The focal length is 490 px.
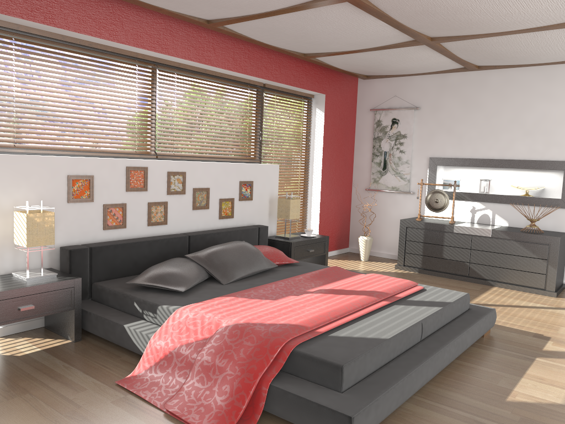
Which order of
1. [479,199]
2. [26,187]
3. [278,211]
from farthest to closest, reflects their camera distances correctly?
[479,199] > [278,211] > [26,187]

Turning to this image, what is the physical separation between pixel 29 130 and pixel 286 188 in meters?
3.10

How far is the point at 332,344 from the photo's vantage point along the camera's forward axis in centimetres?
250

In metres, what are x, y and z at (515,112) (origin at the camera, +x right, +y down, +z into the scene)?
(2.64, -1.12, 5.55)

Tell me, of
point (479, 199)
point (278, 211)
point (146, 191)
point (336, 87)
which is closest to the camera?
point (146, 191)

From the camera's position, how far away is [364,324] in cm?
283

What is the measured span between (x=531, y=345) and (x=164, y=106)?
11.7 feet

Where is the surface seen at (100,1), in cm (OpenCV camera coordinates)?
(-137, -158, 368)

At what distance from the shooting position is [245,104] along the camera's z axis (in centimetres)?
531

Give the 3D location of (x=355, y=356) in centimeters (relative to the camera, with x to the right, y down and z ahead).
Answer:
(35, 70, 235)

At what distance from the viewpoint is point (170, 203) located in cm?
426

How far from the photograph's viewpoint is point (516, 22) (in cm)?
364

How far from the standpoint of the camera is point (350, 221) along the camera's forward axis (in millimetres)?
6952

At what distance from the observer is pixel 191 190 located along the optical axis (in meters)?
4.44

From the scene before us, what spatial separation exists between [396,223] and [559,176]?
1.97 metres

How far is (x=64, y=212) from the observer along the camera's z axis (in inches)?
138

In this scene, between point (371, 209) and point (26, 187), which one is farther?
point (371, 209)

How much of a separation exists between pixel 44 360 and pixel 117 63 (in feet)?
8.00

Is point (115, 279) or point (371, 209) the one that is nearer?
point (115, 279)

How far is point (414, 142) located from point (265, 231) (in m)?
2.53

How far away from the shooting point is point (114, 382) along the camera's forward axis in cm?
265

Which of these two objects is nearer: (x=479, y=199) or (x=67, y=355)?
(x=67, y=355)

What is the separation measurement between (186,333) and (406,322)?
129 centimetres
